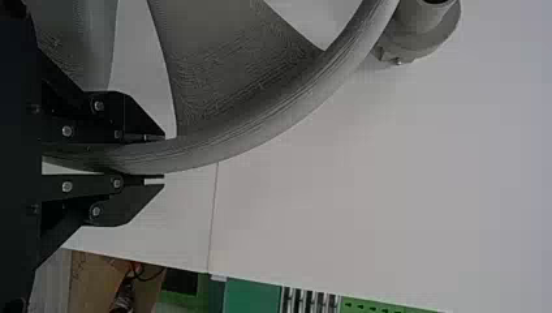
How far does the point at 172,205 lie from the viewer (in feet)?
1.172

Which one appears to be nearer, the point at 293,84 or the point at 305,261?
the point at 293,84

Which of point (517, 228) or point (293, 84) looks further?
point (517, 228)

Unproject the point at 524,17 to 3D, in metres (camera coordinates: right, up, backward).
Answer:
(0.268, 0.154, -0.303)

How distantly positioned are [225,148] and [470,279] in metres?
0.329

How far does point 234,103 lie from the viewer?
13.5 centimetres

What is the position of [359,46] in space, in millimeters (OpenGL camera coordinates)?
(34, 46, -115)

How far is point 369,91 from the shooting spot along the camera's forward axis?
32.5 cm

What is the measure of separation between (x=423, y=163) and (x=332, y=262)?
0.154m

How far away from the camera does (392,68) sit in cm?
32.2

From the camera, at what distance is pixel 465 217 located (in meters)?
0.307

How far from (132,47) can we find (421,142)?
0.383 metres

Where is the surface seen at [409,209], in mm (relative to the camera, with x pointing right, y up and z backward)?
(149, -57, -316)

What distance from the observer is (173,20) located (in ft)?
0.456

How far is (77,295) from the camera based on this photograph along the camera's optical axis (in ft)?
2.400

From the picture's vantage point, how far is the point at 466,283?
30.6 centimetres

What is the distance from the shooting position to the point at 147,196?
0.444 feet

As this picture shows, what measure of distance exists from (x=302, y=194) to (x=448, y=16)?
22.4 centimetres

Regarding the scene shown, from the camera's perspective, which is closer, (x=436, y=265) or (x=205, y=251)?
(x=436, y=265)

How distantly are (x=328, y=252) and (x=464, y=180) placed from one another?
0.171m

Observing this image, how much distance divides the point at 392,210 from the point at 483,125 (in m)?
0.136
